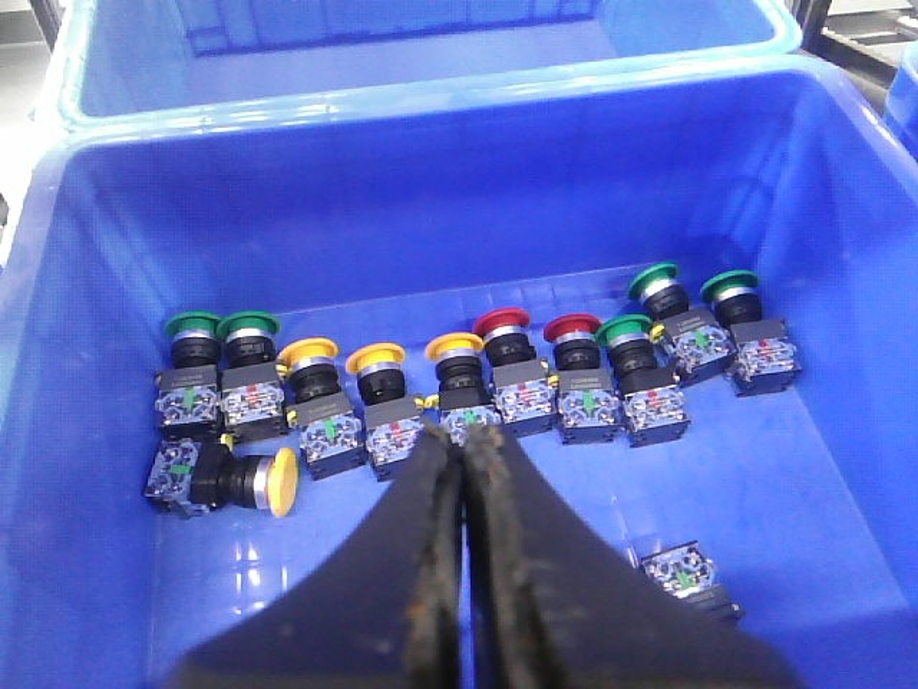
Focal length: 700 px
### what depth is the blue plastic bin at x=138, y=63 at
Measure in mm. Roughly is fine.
498 mm

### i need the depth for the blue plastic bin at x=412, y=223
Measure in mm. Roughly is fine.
438 mm

